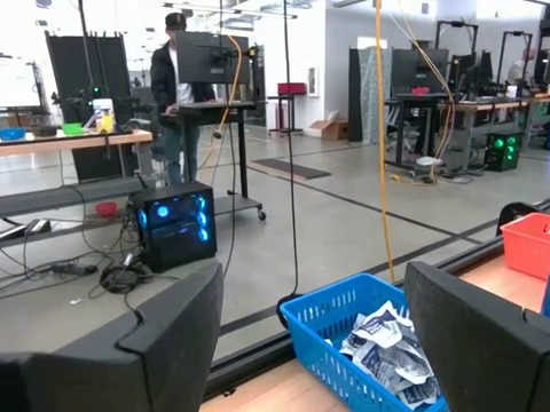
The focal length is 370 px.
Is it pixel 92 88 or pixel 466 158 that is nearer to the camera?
pixel 92 88

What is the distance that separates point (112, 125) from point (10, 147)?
2.325 feet

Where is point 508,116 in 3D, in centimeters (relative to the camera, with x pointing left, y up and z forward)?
(-247.0, 95.3, 388.9)

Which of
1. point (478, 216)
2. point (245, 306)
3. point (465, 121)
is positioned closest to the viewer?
point (245, 306)

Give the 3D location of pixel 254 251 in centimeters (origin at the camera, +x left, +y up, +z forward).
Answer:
(12.6, -28.3, 231.4)

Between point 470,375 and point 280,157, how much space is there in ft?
14.99

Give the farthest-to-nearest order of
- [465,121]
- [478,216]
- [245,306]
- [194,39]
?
[465,121] > [478,216] > [194,39] > [245,306]

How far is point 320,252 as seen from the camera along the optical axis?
2226 millimetres

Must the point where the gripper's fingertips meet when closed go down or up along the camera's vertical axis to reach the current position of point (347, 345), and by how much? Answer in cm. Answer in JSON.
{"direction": "down", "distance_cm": 10.4}

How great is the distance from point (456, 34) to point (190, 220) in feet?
11.50

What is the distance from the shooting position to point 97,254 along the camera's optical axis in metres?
2.36

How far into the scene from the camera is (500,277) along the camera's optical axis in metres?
0.47

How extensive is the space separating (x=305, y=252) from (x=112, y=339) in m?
2.20

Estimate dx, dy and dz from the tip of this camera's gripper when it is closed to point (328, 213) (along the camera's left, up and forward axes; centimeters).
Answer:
(-39.7, -3.8, 274.3)

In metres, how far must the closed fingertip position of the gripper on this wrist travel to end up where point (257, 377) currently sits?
0.25

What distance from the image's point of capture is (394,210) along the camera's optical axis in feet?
9.42

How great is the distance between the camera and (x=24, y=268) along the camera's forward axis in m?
2.22

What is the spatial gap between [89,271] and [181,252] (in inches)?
21.05

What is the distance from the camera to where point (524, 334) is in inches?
2.45

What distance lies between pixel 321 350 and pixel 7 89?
129.02 inches

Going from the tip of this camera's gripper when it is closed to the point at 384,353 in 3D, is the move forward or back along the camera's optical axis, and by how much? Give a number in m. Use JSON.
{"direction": "forward", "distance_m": 0.196}

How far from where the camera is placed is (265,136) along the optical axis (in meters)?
5.50

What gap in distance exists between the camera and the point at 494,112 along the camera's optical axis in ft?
12.08

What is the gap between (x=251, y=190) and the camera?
138.49 inches

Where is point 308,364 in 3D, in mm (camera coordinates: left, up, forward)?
(-29, -139, 322)

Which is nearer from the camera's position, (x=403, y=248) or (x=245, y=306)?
(x=245, y=306)
